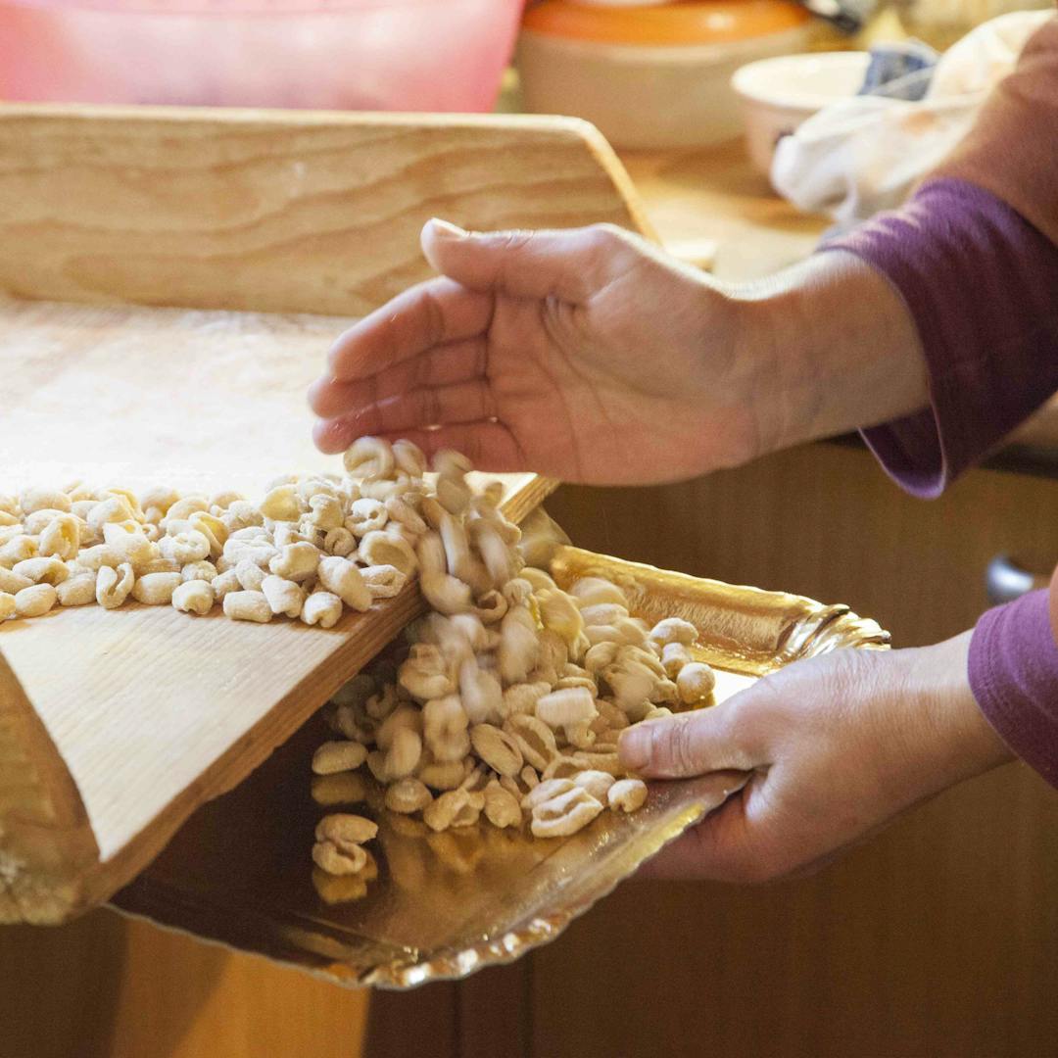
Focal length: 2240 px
Work out whether pixel <559, 707> or the white ceramic bowl seen at <792, 94> is the more distant one. The white ceramic bowl seen at <792, 94>
Determine whether pixel <811, 900> or pixel <281, 409> is closer to the camera. Pixel <281, 409>
What's the depth of the gold serving tray seen at <467, 864> in this frame? 71.1 cm
Measure how far the gold serving tray seen at <467, 864> and the white ceramic bowl seen at <792, 94> are from each other. 60.2 cm
I want to know how far pixel <811, 900> is from pixel <325, 124>. 44.6 cm
What is the depth value of pixel <325, 124>? 98.2 cm
What's the 3D distance pixel <281, 409> to pixel <559, 707>? 23.0 cm
